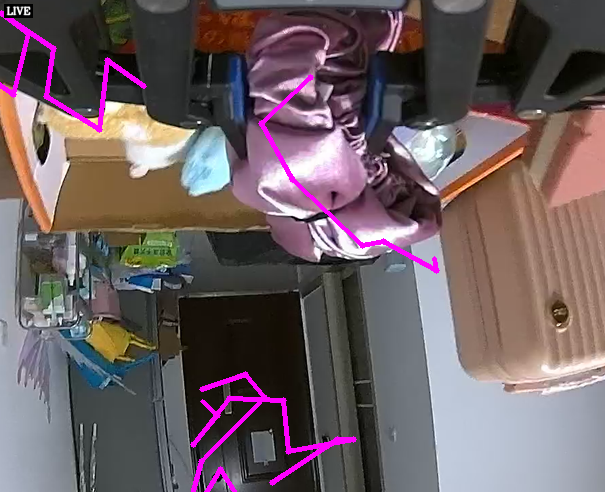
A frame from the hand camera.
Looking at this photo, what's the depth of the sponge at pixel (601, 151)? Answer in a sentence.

The distance from the camera to the sponge at pixel (601, 151) comes out to 0.19m.

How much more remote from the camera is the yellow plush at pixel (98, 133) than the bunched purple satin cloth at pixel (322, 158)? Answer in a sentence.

Depth-wise, the yellow plush at pixel (98, 133) exceeds the bunched purple satin cloth at pixel (322, 158) by 0.16m.

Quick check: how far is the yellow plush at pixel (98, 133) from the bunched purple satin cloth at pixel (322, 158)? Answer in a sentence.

The Euclidean distance from the yellow plush at pixel (98, 133) to the bunched purple satin cloth at pixel (322, 158) measures 0.21m.

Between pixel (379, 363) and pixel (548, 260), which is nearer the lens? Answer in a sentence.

Comparing pixel (548, 260) with pixel (379, 363), the nearer to the camera is pixel (548, 260).

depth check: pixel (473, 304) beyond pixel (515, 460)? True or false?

False

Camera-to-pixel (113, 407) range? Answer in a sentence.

Pixel (113, 407) has a depth from the camera of 2.66m.

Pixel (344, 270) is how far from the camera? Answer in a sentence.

Measured from the camera, pixel (344, 270) is 4.10m away.

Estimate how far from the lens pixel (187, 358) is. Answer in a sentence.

In camera coordinates, pixel (187, 358) has a depth of 4.55m.

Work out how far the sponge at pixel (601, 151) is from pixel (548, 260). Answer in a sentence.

Going straight from the sponge at pixel (601, 151) to pixel (548, 260) covers 0.30m.

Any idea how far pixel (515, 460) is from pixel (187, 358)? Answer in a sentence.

Between pixel (515, 460) and pixel (187, 358), the distance is 3.04m.

